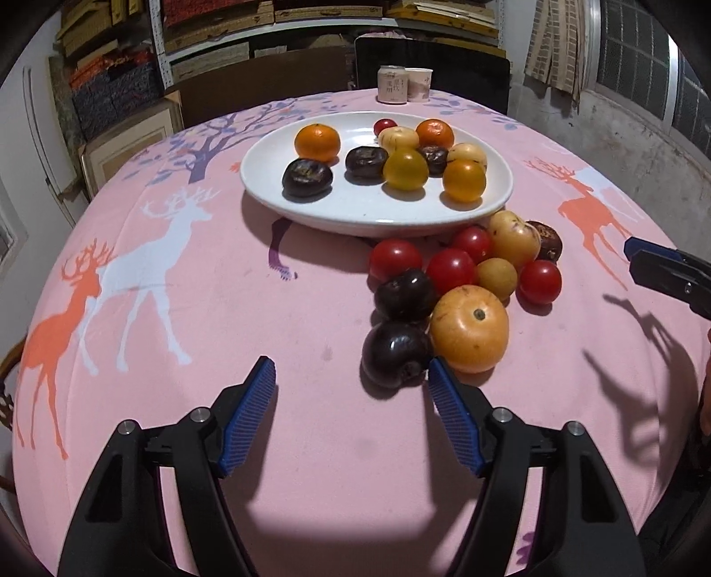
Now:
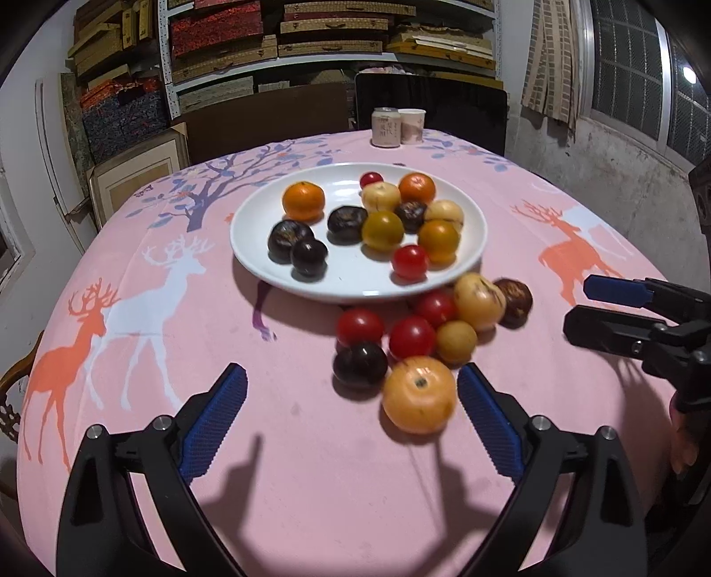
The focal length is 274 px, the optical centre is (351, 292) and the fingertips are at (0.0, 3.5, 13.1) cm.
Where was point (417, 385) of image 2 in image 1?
[474, 315]
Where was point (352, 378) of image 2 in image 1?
[395, 311]
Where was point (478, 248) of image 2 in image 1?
[507, 189]
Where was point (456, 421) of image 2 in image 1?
[503, 363]
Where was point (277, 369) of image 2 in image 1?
[301, 310]
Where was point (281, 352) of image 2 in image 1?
[304, 291]
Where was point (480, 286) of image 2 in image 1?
[518, 222]
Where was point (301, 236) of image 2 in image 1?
[319, 173]
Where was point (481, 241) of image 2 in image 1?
[508, 184]
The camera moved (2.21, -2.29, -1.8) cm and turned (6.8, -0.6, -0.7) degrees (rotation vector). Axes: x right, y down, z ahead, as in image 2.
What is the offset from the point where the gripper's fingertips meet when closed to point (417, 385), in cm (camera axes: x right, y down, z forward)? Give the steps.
Same point in image 1: (474, 315)
Lens distortion: small
Without the rotation = (474, 315) rotated by (-6.8, 0.6, 0.7) degrees = (479, 350)
Parallax in x = 479 - 417 = 62 px
Pixels from centre = 479 - 351 = 128 px
Depth = (focal length · move right - pixels from centre · move ahead) / parallax = (274 · 2.21 - 128 · (-1.8)) / 62 = (605.54 - (-230.4)) / 62 = 835.94 / 62 = 13.5 cm
Right of the camera ≈ 3.5 cm
Down from the camera ≈ 4.9 cm
From the fingertips = (right, down, depth) - fingertips = (3.5, 4.9, 13.5) - (0.0, 3.5, 13.1) = (3.5, 1.4, 0.4) cm
Between the fingers? maybe
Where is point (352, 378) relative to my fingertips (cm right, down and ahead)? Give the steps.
Same point in image 1: (395, 311)
Lens distortion: small
Without the rotation = (395, 311) rotated by (-6.8, 0.6, 0.7) degrees = (398, 345)
Parallax in x = 398 - 352 = 46 px
Pixels from centre = 398 - 351 = 47 px
Depth = (focal length · move right - pixels from centre · move ahead) / parallax = (274 · 2.21 - 47 · (-1.8)) / 46 = (605.54 - (-84.6)) / 46 = 690.14 / 46 = 15.0 cm
Right of the camera ≈ 0.1 cm
Down from the camera ≈ 4.9 cm
From the fingertips = (right, down, depth) - fingertips = (0.1, 4.9, 15.0) - (0.0, 3.5, 13.1) = (0.1, 1.4, 1.9) cm
Between the fingers? no
